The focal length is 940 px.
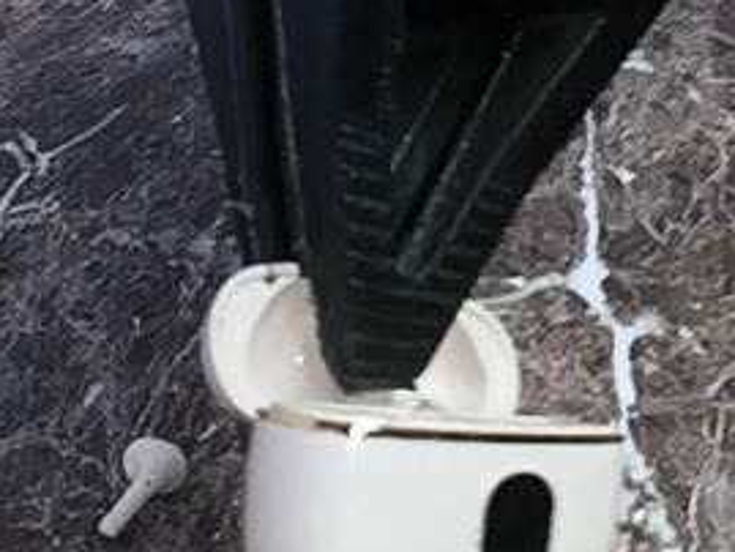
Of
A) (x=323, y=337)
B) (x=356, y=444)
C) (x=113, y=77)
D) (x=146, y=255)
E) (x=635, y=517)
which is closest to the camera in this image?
(x=356, y=444)

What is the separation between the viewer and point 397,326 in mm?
126

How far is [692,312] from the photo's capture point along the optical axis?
29.2 centimetres

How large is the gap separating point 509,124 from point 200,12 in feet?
0.157

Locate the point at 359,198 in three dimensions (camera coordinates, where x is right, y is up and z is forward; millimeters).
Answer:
(-1, 10, 117)

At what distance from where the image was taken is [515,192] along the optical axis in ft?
0.431

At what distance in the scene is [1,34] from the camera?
17.23 inches

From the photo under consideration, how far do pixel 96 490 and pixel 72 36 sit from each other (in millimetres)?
253

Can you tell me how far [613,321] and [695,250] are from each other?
0.046 meters

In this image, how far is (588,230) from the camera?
1.054ft

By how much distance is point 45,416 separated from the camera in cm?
27.8

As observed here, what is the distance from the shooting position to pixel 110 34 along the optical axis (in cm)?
42.9

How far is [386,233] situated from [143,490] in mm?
153

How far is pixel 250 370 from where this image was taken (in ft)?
0.388

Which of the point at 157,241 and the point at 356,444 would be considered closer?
the point at 356,444

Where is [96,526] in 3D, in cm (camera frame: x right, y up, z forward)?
(-7.7, -7.1, 25.2)

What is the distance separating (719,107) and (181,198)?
0.222 m

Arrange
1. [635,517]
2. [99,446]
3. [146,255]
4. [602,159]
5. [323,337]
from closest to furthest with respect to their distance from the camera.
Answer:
1. [323,337]
2. [635,517]
3. [99,446]
4. [146,255]
5. [602,159]

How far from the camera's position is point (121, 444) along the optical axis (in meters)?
0.271

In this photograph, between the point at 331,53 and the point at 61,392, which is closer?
the point at 331,53

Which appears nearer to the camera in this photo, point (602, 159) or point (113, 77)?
point (602, 159)

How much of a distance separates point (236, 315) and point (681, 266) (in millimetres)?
225

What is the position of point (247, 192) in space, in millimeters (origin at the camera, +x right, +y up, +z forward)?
(-17, 11, 130)
